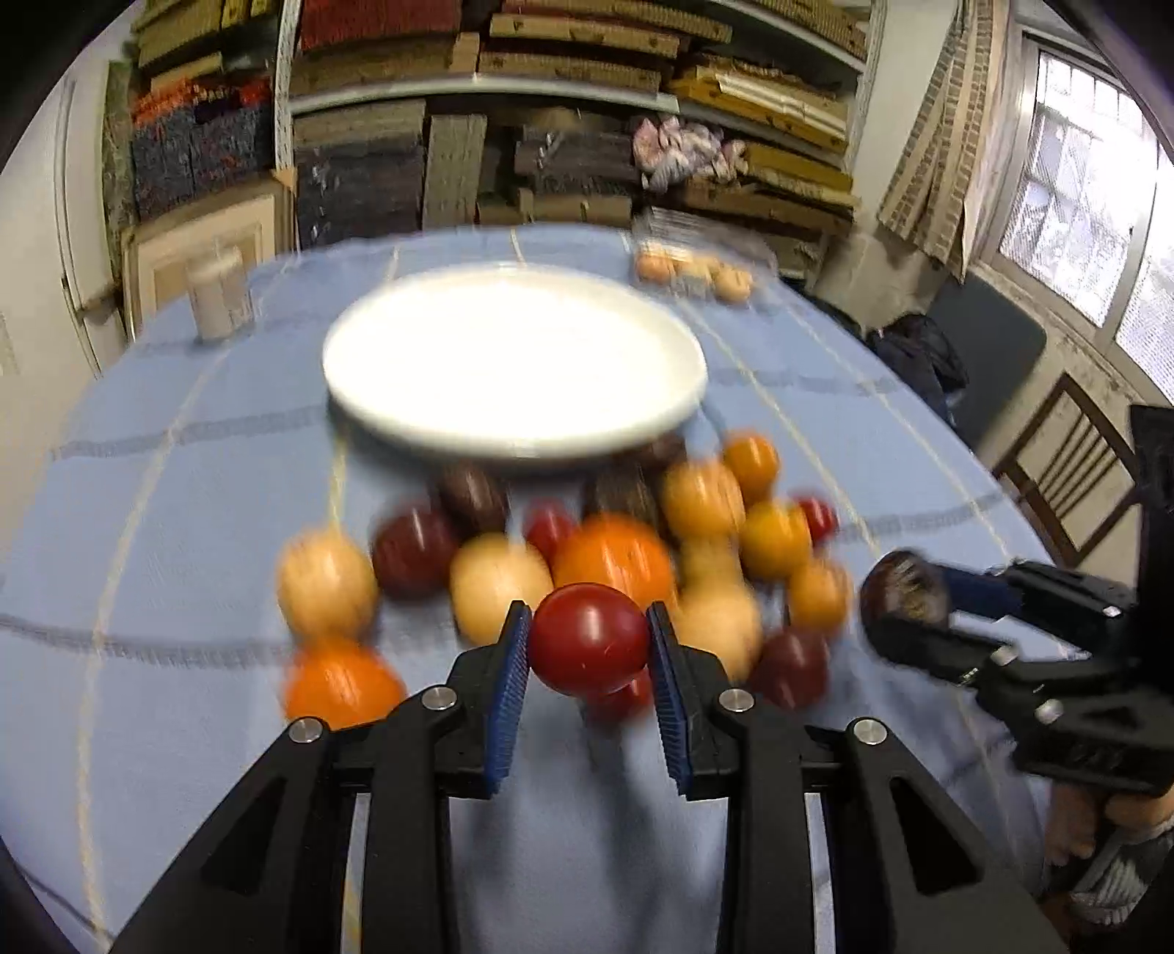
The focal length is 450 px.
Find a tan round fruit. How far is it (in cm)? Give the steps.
Location: (495, 571)
Opposite edges: (454, 614), (534, 548)
Size in the image = √((534 − 454)² + (614 − 548)²) = 104 px
Real size ≈ 4.1 cm
Distance from the camera = focal length × real size / size in the image = 450 × 4.1 / 104 = 17.7 cm
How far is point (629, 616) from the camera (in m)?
0.110
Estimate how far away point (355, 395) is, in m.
0.212
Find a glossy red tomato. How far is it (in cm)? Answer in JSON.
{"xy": [588, 634], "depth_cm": 10.4}
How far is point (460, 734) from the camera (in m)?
0.072
